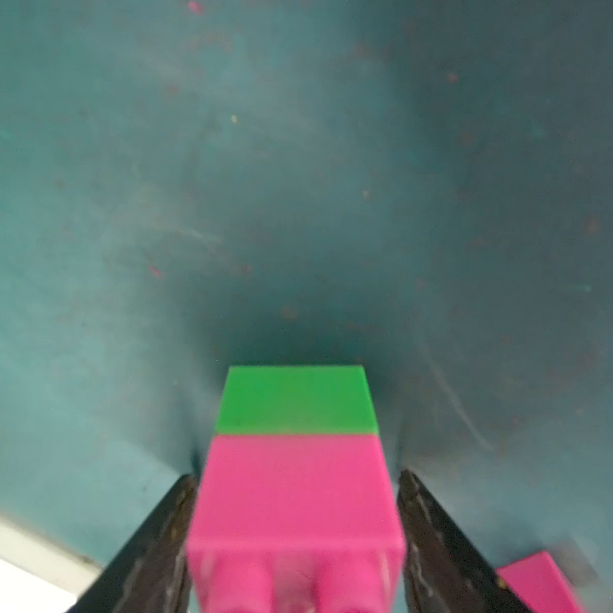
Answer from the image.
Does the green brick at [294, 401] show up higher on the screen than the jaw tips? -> Yes.
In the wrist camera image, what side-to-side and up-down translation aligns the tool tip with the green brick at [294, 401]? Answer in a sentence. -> Move 0.002 m left and 0.038 m up to align with the green brick at [294, 401].
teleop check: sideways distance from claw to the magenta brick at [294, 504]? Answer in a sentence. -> My estimate is 0.003 m left.
